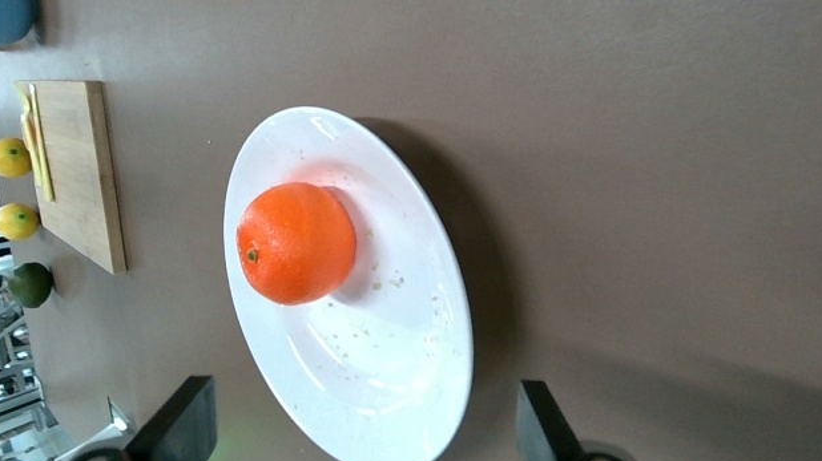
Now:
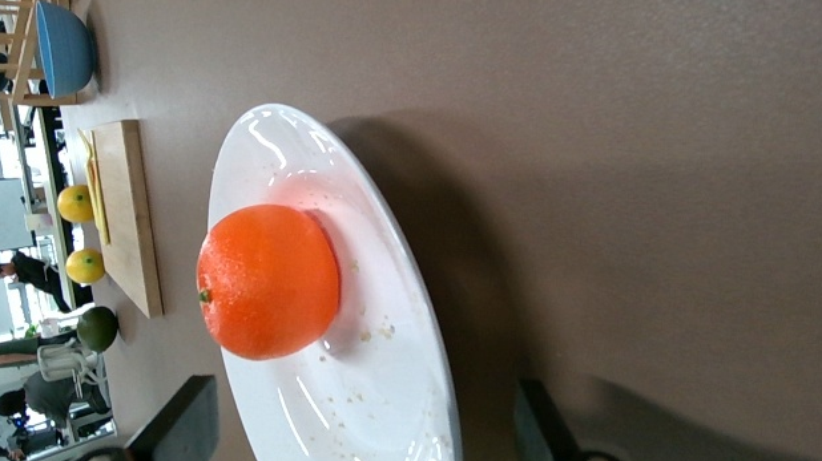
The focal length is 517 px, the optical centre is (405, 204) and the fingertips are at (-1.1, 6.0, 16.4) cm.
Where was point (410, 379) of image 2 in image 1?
[415, 316]
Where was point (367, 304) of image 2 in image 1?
[380, 262]
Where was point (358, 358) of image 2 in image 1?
[366, 302]
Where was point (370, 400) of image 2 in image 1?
[375, 334]
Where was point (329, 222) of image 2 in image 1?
[345, 197]
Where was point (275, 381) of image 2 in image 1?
[284, 324]
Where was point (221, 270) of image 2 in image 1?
[272, 235]
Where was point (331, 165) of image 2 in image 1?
[365, 157]
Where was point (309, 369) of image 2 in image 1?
[316, 313]
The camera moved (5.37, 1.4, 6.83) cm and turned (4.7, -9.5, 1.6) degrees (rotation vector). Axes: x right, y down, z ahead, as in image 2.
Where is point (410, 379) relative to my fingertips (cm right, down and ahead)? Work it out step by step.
Match in image 1: (415, 316)
Lens distortion: small
Corrected for the turn = (415, 316) rotated by (-4.7, 9.5, -1.6) degrees = (507, 362)
Parallax in x = 507 - 410 = 97 px
Pixels from centre = 507 - 405 = 102 px
Depth = (focal length · move right - pixels from centre · move ahead) / parallax = (517 · 5.37 - 102 · 6.83) / 97 = (2776.29 - 696.66) / 97 = 2079.63 / 97 = 21.4 cm
Right of the camera = (x - centre x) · depth / focal length = (410 - 405) · 21.4 / 517 = 0.2 cm
Down from the camera = (y - centre y) · depth / focal length = (379 - 204) · 21.4 / 517 = 7.2 cm
From the fingertips = (right, down, depth) - fingertips = (0.2, 7.2, 21.4) - (-1.1, 6.0, 16.4) = (1.3, 1.2, 5.0) cm
Between the fingers? no
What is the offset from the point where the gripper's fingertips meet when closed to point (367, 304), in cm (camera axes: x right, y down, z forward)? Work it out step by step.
Match in image 1: (380, 262)
Lens distortion: small
Corrected for the turn = (380, 262) rotated by (-4.7, 9.5, -1.6) degrees = (469, 305)
Parallax in x = 469 - 367 = 102 px
Pixels from centre = 469 - 405 = 64 px
Depth = (focal length · move right - pixels from centre · move ahead) / parallax = (517 · 5.37 - 64 · 6.83) / 102 = (2776.29 - 437.12) / 102 = 2339.17 / 102 = 22.9 cm
Right of the camera = (x - centre x) · depth / focal length = (367 - 405) · 22.9 / 517 = -1.7 cm
Down from the camera = (y - centre y) · depth / focal length = (304 - 204) · 22.9 / 517 = 4.4 cm
From the fingertips = (right, down, depth) - fingertips = (-1.7, 4.4, 22.9) - (-1.1, 6.0, 16.4) = (-0.6, -1.6, 6.5) cm
Between the fingers? no
